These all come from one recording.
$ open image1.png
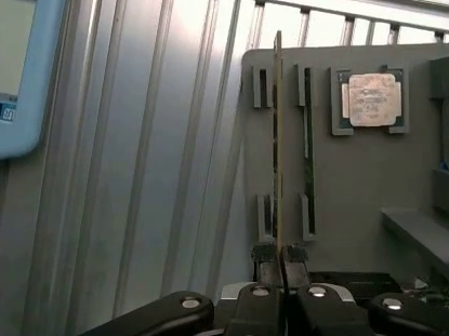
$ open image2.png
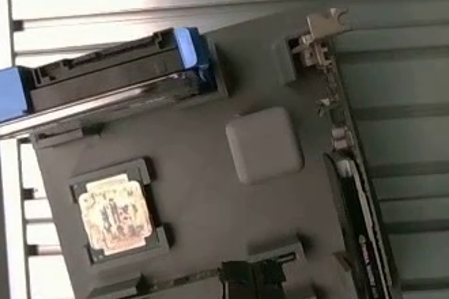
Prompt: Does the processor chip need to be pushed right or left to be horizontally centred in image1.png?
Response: left

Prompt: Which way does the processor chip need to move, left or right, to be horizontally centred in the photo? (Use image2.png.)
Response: right

